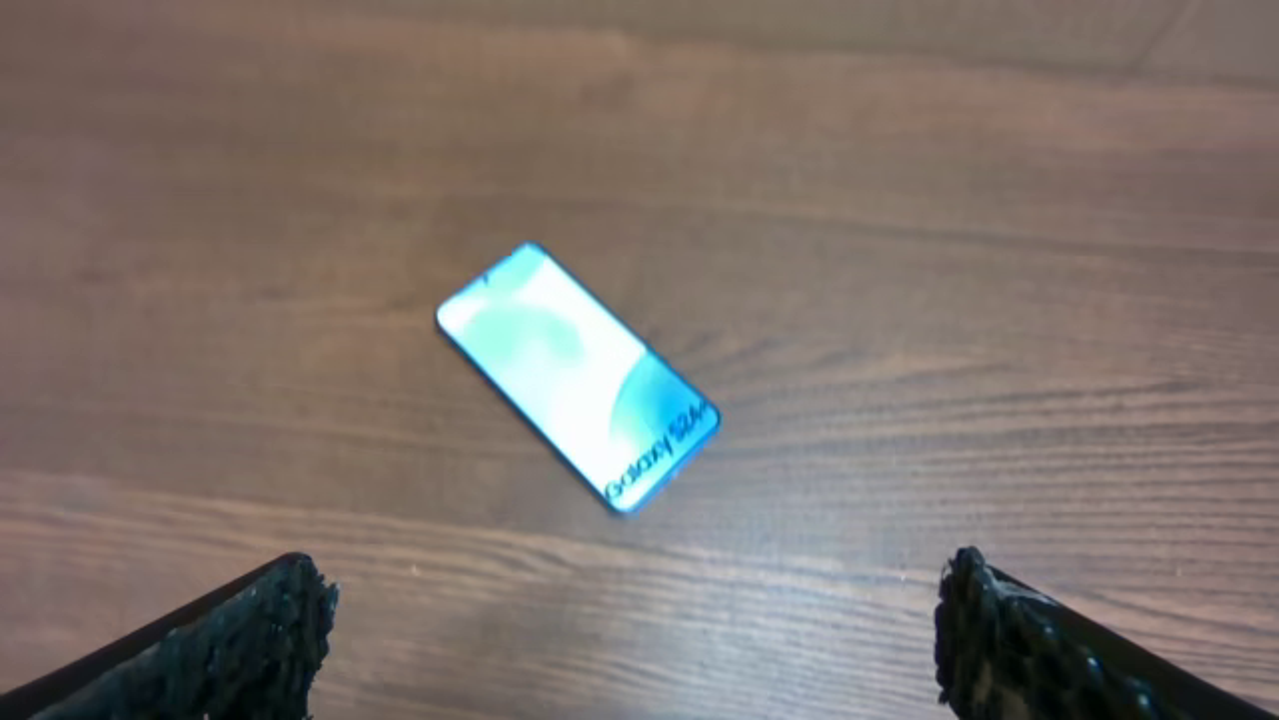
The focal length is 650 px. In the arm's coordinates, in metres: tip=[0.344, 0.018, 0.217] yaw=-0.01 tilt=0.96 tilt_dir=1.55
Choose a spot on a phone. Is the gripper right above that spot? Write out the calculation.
Phone: at (602, 397)
Where the gripper would land: (628, 673)
Gap right in the image ≈ -0.016 m
Gap up in the image ≈ 0.131 m
Image right, in the arm's axes = (cos(yaw), sin(yaw)) = (cos(-0.01), sin(-0.01)) = (1.000, -0.010)
Image up, in the arm's axes = (-sin(yaw), cos(yaw)) = (0.010, 1.000)
Move = gap right * image right + gap up * image up = -0.016 * (1.000, -0.010) + 0.131 * (0.010, 1.000) = (-0.015, 0.131) m
New position = tip + move = (0.344, 0.018) + (-0.015, 0.131) = (0.329, 0.149) m
Length of the move = sqrt((-0.015)^2 + 0.131^2) = 0.132 m
Lined up (within 0.02 m)? 0.132 >= 0.02, so no
